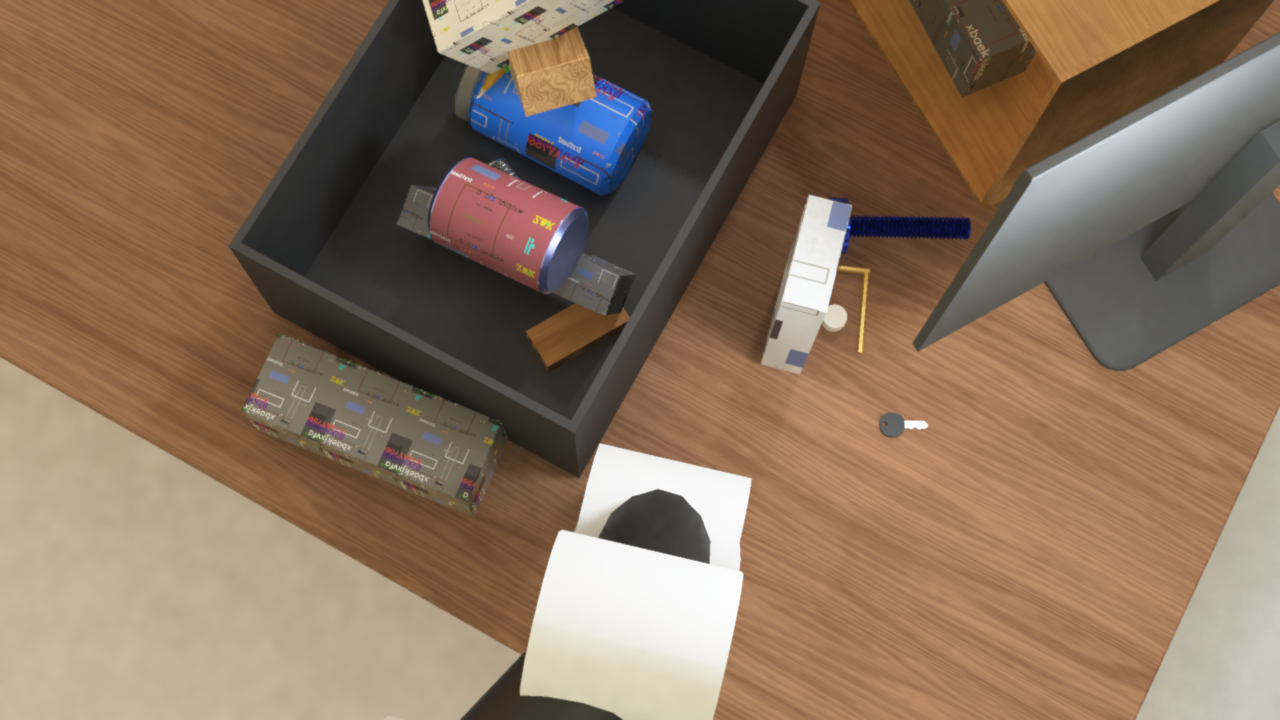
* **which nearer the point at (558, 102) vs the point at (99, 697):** the point at (558, 102)
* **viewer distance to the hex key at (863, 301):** 1.39 meters
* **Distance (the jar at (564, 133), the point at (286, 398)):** 0.31 meters
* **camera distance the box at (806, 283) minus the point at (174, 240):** -0.19 meters
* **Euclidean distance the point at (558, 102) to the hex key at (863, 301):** 0.32 meters
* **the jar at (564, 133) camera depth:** 1.34 meters
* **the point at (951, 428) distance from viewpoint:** 1.36 meters
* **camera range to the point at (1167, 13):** 1.18 meters
